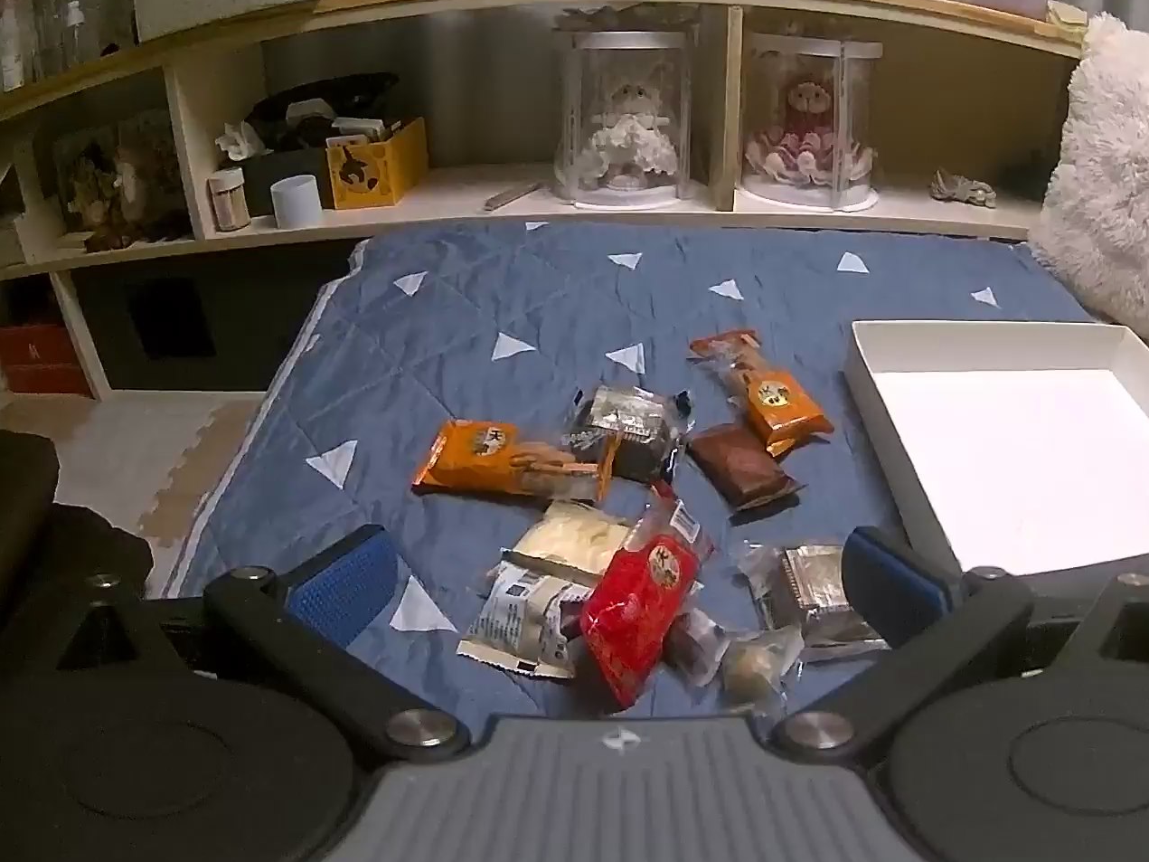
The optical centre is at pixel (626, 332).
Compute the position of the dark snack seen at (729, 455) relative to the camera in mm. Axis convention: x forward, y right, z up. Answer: [468, 78, -57]
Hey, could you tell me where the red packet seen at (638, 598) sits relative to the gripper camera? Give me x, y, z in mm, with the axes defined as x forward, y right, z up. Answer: [321, 10, -111]
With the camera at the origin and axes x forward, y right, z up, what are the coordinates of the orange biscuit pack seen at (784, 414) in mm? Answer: [482, 121, -29]
